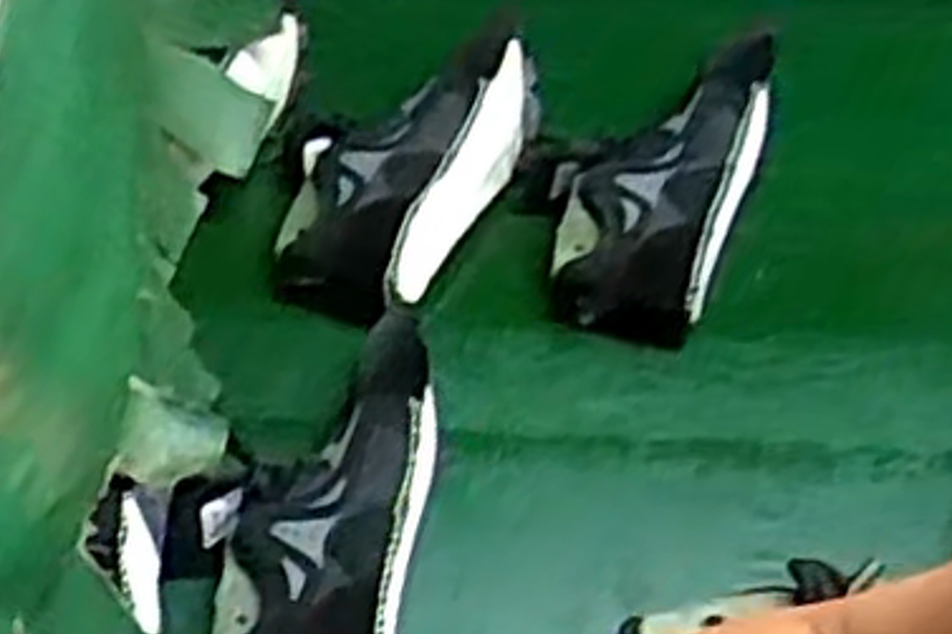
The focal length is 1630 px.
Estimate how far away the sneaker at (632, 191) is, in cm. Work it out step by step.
Opposite edges: (759, 31), (635, 343)
Real span parallel to the image plane ≈ 26.2 cm
Span in pixels = sqrt((759 - 635)^2 + (343 - 31)^2) = 336 px
Distance = focal length * real span / span in pixels = 1630 * 26.2 / 336 = 127.1 cm
